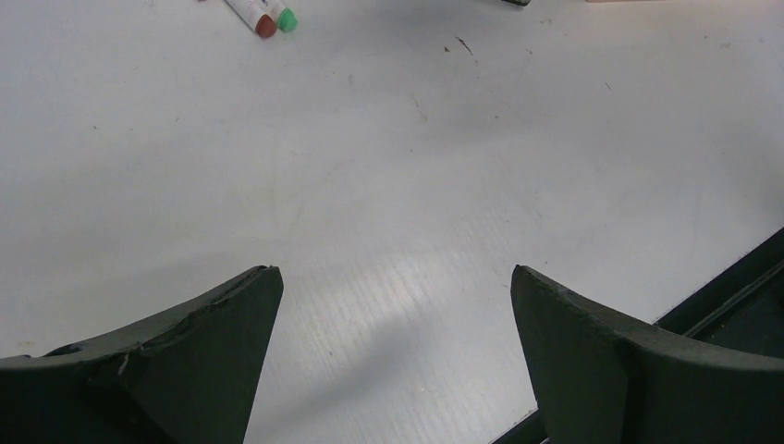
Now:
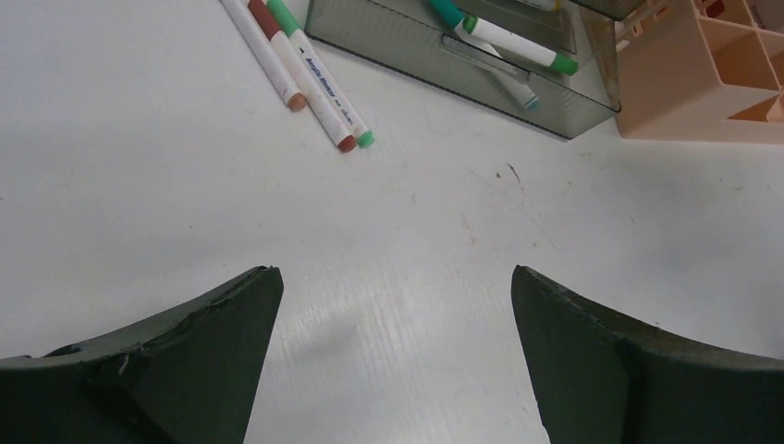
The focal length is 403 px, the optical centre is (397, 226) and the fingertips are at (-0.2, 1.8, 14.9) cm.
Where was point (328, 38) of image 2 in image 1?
out of view
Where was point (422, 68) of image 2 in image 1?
out of view
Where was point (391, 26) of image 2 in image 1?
out of view
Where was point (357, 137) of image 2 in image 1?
[275, 18]
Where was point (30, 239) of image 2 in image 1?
out of view
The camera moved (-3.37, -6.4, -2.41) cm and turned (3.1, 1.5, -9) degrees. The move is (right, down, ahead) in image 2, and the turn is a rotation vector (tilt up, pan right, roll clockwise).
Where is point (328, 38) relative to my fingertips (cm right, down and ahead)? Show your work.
In image 1: out of view, so can't triangulate
Depth by eye ~ 27.8 cm
Right of the camera = (x - centre x) * depth / focal length = (328 - 397) * 27.8 / 403 = -4.8 cm
Down from the camera = (y - centre y) * depth / focal length = (38 - 226) * 27.8 / 403 = -13.0 cm
From the fingertips = (right, down, depth) - fingertips = (-4.8, -13.0, 27.8) - (-0.2, 1.8, 14.9) = (-4.6, -14.8, 12.9) cm
Would the fingertips close on that exact spot? no
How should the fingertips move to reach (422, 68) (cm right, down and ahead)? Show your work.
In image 1: out of view, so can't triangulate
Depth by eye ~ 29.4 cm
Right of the camera = (x - centre x) * depth / focal length = (422 - 397) * 29.4 / 403 = 1.8 cm
Down from the camera = (y - centre y) * depth / focal length = (68 - 226) * 29.4 / 403 = -11.5 cm
From the fingertips = (right, down, depth) - fingertips = (1.8, -11.5, 29.4) - (-0.2, 1.8, 14.9) = (2.0, -13.3, 14.5) cm
Would the fingertips close on that exact spot? no
